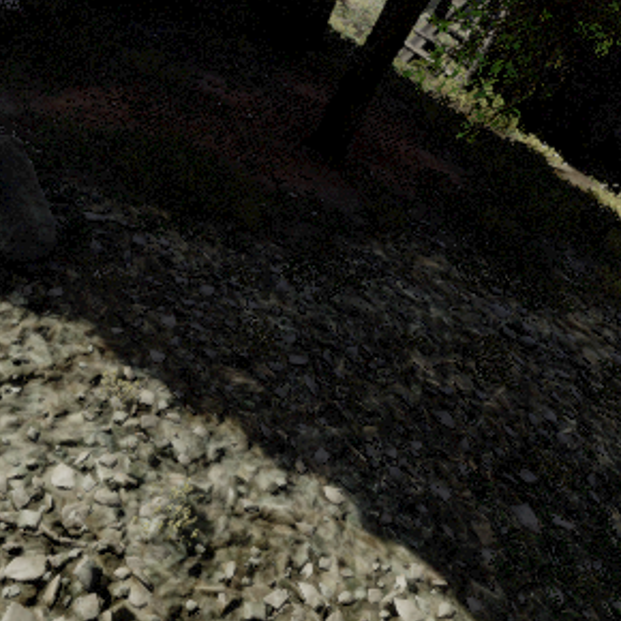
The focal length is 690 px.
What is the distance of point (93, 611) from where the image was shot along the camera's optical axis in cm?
359

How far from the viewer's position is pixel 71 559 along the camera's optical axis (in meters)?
3.80

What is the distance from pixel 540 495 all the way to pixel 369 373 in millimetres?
1802

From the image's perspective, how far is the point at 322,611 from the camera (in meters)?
4.27

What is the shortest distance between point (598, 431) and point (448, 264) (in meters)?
2.73

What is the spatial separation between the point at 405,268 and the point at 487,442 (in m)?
2.68

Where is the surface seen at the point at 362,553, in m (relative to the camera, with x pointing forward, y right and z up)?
(4.77, 0.34, -1.69)

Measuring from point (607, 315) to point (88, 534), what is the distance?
8.01 m

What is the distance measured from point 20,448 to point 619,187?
43.6ft

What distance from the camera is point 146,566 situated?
156 inches

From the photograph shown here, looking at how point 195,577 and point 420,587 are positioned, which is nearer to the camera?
point 195,577

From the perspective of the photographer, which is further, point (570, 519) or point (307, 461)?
point (570, 519)

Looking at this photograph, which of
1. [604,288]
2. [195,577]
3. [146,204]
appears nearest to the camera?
[195,577]

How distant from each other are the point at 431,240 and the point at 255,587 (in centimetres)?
605

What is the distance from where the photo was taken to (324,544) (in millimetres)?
4676

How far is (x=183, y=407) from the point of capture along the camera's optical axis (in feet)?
16.7

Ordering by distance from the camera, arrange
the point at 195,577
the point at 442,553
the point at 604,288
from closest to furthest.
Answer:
the point at 195,577
the point at 442,553
the point at 604,288

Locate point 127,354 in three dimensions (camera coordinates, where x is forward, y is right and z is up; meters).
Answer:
(5.27, -1.45, -0.35)

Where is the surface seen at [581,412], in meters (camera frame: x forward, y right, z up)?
(7.55, 2.87, -1.10)

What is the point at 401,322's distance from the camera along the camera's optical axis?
24.2ft

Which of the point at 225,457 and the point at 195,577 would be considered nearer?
the point at 195,577

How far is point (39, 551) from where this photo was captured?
3756 mm

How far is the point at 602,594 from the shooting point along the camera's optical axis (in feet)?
17.7
